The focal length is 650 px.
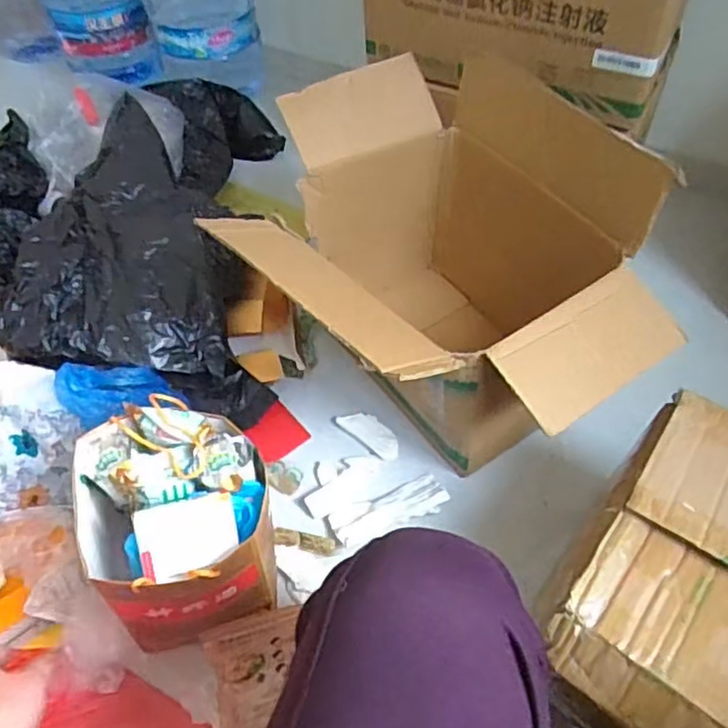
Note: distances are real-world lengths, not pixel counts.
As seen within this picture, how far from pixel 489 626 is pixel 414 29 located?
1.02 metres

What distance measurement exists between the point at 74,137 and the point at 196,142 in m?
0.27

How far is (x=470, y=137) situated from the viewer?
1.06m

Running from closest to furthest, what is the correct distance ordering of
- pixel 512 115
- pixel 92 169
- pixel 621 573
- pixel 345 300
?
pixel 621 573 → pixel 345 300 → pixel 512 115 → pixel 92 169

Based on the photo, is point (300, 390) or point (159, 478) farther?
point (300, 390)

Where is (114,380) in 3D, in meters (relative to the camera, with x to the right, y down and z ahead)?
(-0.340, 0.022, 0.889)

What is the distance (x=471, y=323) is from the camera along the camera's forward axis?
1.21 m

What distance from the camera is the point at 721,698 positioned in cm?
55.5

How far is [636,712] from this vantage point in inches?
22.58

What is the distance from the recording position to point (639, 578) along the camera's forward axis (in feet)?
2.02

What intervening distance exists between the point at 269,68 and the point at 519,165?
1084 mm

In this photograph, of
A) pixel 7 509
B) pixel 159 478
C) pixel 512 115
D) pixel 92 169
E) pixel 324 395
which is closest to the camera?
pixel 159 478

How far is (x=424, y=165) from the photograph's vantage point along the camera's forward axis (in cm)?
105.8

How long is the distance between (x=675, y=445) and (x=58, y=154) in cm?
134.8

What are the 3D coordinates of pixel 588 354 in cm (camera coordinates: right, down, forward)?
(26.8, -1.1, 78.0)

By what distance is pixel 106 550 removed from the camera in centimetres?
75.3

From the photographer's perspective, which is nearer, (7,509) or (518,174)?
(7,509)

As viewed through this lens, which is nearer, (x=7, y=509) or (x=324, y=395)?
(x=7, y=509)

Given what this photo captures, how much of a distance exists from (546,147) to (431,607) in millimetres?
776

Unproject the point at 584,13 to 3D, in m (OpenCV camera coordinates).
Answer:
(0.321, -0.511, 0.953)

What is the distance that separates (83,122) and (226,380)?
81.0 cm

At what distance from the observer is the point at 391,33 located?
1.12 meters

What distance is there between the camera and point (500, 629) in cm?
36.7
